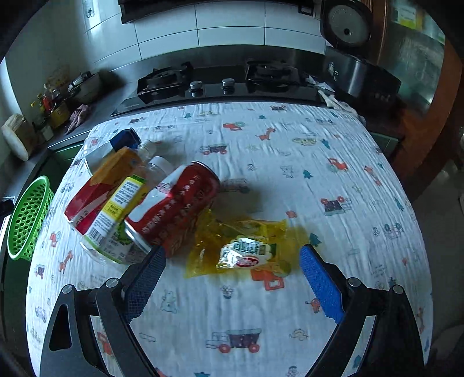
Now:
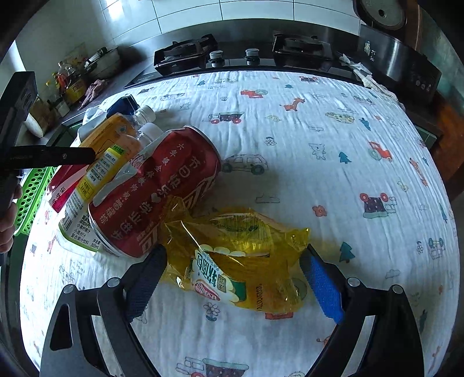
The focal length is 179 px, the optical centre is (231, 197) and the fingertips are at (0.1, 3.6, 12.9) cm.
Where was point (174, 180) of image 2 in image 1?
[194, 200]
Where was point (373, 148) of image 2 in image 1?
[331, 163]
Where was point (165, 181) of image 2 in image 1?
[189, 201]
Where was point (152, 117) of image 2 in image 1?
[154, 150]
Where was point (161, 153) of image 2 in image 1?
[182, 182]
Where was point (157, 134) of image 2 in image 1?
[168, 166]
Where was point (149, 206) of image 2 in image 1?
[180, 218]
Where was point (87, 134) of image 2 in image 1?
[97, 164]
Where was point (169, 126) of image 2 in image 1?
[168, 156]
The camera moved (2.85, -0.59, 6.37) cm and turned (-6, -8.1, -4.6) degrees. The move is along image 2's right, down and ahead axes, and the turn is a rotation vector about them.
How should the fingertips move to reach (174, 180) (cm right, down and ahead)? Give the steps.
Match in image 1: (194, 200)
Lens distortion: small
Corrected for the turn = (194, 200) rotated by (6, 8.1, 4.6) degrees = (220, 179)
Disparity in x = 220 - 174 = 46 px
Pixels from centre = 220 - 231 = -11 px
Depth = (focal length · move right - pixels from centre · move ahead) / disparity = (179 · 2.85 - (-11) · 6.37) / 46 = (510.15 - (-70.07)) / 46 = 580.22 / 46 = 12.6 cm
Right of the camera ≈ -4.2 cm
Down from the camera ≈ -1.2 cm
Offset = (right, down, depth) - fingertips = (-4.2, -1.2, 12.6) - (0.1, 3.6, 12.9) = (-4.3, -4.8, -0.3) cm
Is that point where the fingertips would close? no
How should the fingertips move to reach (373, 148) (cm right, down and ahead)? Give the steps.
Match in image 1: (331, 163)
Lens distortion: too large to triangulate
Estimated depth ≈ 17.5 cm
Right of the camera ≈ 18.8 cm
Down from the camera ≈ -6.6 cm
Offset = (right, down, depth) - fingertips = (18.8, -6.6, 17.5) - (0.1, 3.6, 12.9) = (18.7, -10.2, 4.6) cm
Is that point where the fingertips would close? no
